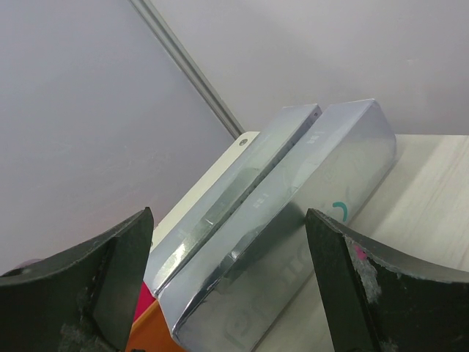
Operator: In this image, is the silver toothpaste box at pixel 229,293 less than 8 centimetres from the tips of the fingers?
(A) Yes
(B) No
Robot: (A) Yes
